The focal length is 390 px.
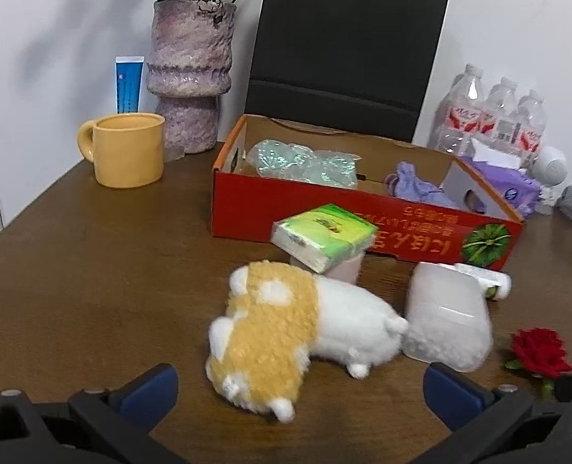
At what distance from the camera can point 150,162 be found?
46.3 centimetres

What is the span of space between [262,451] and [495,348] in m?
0.222

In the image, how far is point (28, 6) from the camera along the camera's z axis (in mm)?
537

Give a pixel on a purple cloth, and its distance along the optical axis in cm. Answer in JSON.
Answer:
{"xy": [413, 188], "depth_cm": 51.7}

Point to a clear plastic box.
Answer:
(450, 317)

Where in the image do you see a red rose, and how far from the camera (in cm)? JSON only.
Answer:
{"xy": [540, 350], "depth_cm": 25.3}

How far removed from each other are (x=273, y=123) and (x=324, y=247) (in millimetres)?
336

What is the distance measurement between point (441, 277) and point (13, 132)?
0.842m

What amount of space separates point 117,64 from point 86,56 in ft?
0.494

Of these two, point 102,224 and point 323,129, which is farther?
point 323,129

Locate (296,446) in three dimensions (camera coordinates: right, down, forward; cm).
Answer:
(0.5, 12.2, 19.6)

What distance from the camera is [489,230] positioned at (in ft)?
1.209

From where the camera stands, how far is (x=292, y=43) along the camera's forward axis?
498 millimetres

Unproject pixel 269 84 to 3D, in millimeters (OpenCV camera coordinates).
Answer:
(-24, -212, 526)

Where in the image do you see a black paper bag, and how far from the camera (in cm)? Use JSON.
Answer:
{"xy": [346, 42], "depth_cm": 49.5}

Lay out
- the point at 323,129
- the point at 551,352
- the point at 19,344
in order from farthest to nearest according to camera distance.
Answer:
1. the point at 323,129
2. the point at 551,352
3. the point at 19,344

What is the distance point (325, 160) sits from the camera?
47.8 centimetres

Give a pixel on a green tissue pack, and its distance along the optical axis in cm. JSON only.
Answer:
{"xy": [323, 234], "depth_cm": 27.1}

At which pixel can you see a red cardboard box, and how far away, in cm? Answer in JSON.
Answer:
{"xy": [279, 198], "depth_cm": 35.6}

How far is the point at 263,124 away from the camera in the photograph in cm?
54.7

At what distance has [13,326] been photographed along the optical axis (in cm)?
23.7

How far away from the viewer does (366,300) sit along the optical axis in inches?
9.79

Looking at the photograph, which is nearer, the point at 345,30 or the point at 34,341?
the point at 34,341
